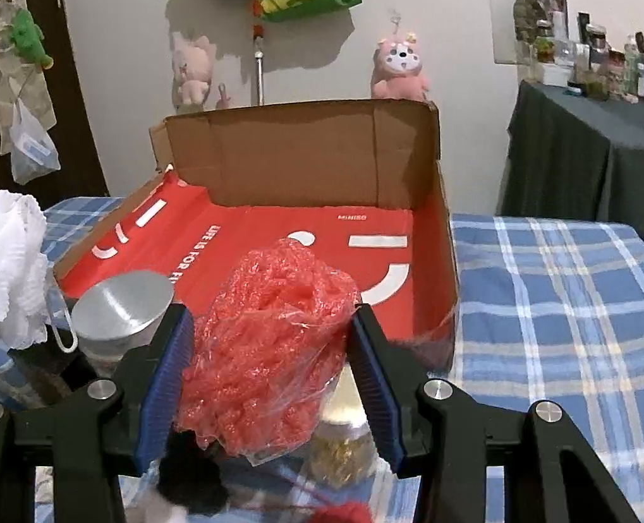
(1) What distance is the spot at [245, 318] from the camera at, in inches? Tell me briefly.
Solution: The distance between the lens and the spot at [245, 318] is 4.3 in.
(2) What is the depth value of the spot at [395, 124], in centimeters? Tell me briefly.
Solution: The camera is separated from the spot at [395, 124] by 42.8 cm.
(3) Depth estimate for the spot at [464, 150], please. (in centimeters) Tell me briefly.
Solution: The spot at [464, 150] is at a depth of 130.4 cm.
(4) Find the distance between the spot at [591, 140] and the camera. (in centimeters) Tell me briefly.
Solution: From where the picture was taken, the spot at [591, 140] is about 64.5 cm away.
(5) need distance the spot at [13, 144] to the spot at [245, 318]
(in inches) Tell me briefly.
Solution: A string stretched from the spot at [13, 144] to the spot at [245, 318] would measure 59.7 in.
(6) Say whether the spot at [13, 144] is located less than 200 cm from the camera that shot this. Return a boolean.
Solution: true
